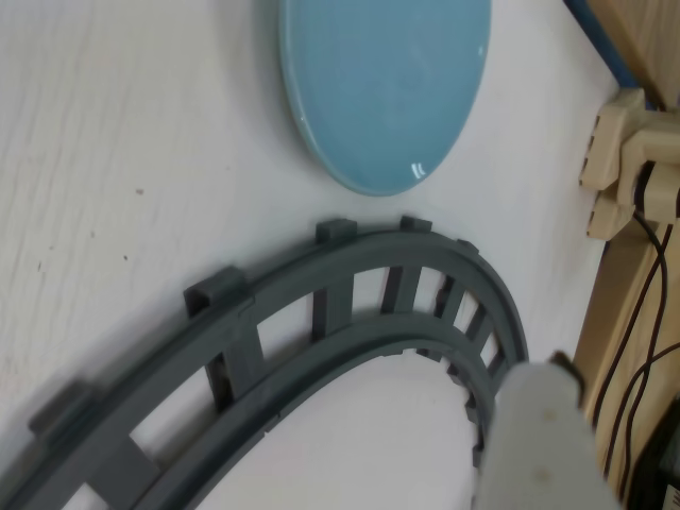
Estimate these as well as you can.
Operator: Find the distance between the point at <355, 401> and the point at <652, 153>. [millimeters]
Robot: ~190 mm
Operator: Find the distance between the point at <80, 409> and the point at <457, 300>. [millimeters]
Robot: ~139 mm
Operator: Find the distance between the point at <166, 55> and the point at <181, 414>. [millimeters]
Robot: ~82 mm
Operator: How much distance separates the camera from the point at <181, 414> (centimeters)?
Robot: ~16.2 cm
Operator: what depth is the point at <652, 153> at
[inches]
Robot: ~12.4 in
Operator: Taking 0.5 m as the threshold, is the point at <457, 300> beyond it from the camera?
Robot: no
